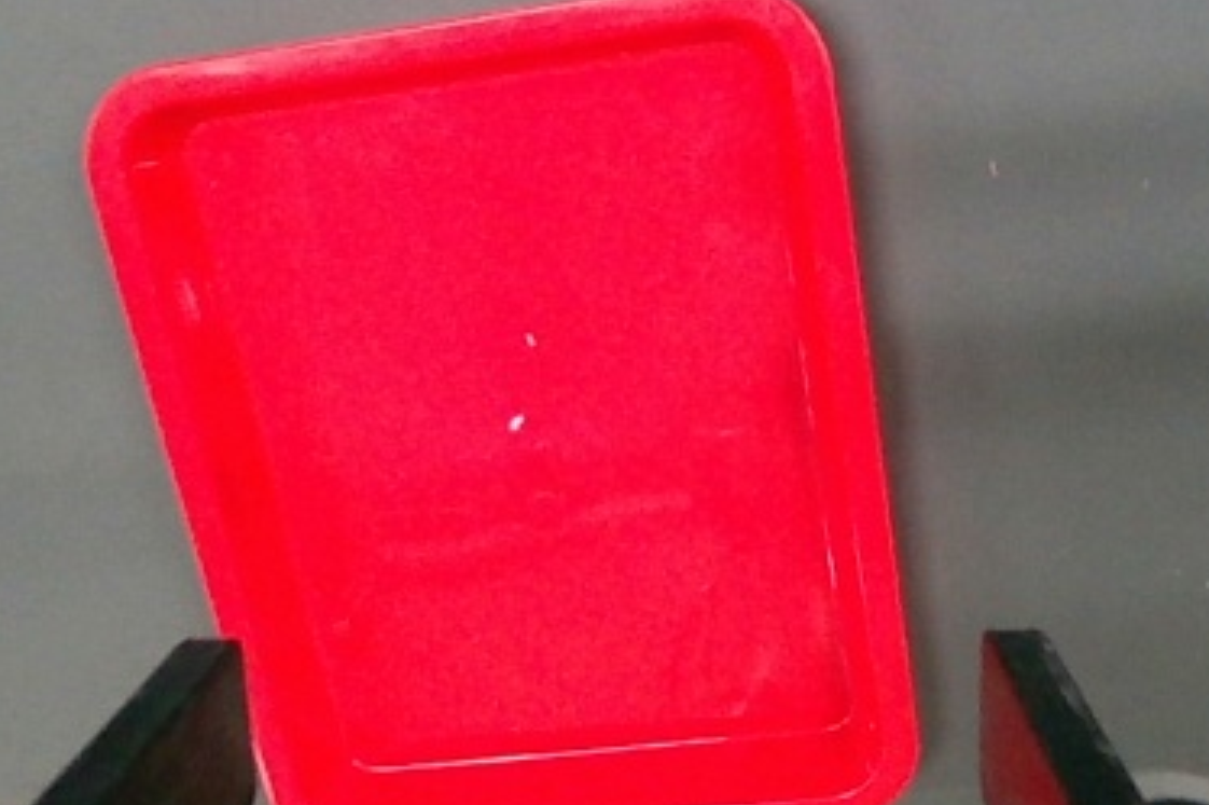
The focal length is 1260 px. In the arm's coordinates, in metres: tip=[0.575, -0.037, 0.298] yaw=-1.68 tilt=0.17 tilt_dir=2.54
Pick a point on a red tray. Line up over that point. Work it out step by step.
Red tray: pixel (512, 428)
Where the gripper would land: (735, 219)
Offset right in the picture ~ -0.089 m
Offset up in the picture ~ -0.082 m
Picture right, in the arm's axes = (cos(yaw), sin(yaw)) = (cos(-1.68), sin(-1.68)) = (-0.109, -0.994)
Picture up, in the arm's axes = (-sin(yaw), cos(yaw)) = (0.994, -0.109)
Move = offset right * picture right + offset up * picture up = -0.089 * (-0.109, -0.994) + (-0.082) * (0.994, -0.109) = (-0.072, 0.097) m
New position = tip + move = (0.575, -0.037) + (-0.072, 0.097) = (0.503, 0.060) m
Distance to move = sqrt((-0.072)**2 + 0.097**2) = 0.121 m
Already lined up (within 0.02 m)? 0.121 >= 0.02, so no
